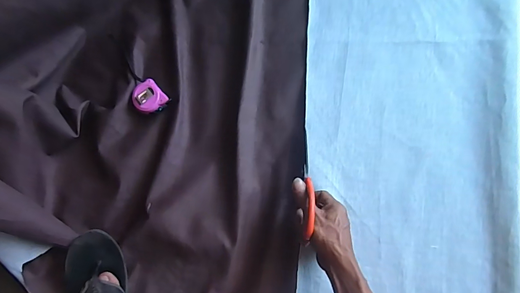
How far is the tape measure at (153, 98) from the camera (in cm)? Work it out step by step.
Edge pixels: (137, 84), (160, 110)
Physical size ~ 6.5 cm
Size in pixels = sqrt((160 - 137)**2 + (110 - 84)**2) = 35 px
Focal length ~ 330 px
Depth = focal length * physical size / size in pixels = 330 * 6.5 / 35 = 61.3 cm
